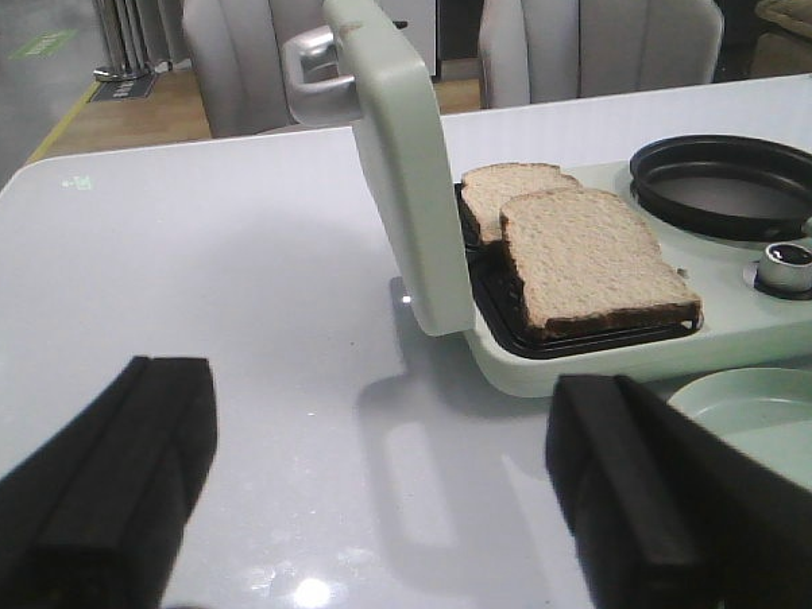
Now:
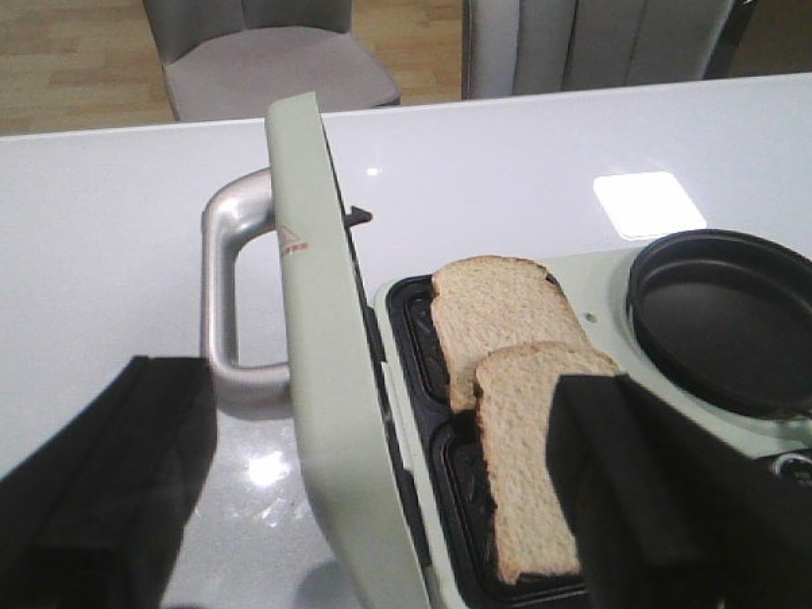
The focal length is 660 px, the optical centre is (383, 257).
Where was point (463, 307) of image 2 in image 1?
[489, 192]
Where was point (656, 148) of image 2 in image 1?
[653, 128]
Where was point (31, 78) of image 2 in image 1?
hidden
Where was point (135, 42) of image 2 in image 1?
hidden
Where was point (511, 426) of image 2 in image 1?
[533, 237]
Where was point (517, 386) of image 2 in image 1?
[536, 214]
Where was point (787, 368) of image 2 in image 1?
[773, 214]
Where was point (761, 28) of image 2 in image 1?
hidden
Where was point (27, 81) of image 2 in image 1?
hidden
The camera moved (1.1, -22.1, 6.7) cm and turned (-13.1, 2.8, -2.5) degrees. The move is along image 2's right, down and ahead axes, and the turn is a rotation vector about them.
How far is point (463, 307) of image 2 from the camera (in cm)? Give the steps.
In image 1: (489, 192)
Lens distortion: small
Without the rotation = (489, 192) rotated by (13.1, -2.8, 2.5) degrees = (467, 39)
Shift in y = 39 - 307 = -268 px
Pixels from centre = 39 - 257 = -218 px
Depth = (focal length · move down - pixels from centre · move ahead) / shift = (660 · (-22.1) - (-218) · 6.7) / (-268) = (-14586 - (-1460.6)) / (-268) = -13125.4 / (-268) = 49.0 cm
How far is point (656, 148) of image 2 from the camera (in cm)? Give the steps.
In image 1: (653, 128)
Lens distortion: small
Without the rotation = (653, 128) rotated by (13.1, -2.8, 2.5) degrees = (643, -22)
Shift in y = -22 - 148 = -170 px
Pixels from centre = -22 - 257 = -279 px
Depth = (focal length · move down - pixels from centre · move ahead) / shift = (660 · (-22.1) - (-279) · 6.7) / (-170) = (-14586 - (-1869.3)) / (-170) = -12716.7 / (-170) = 74.8 cm
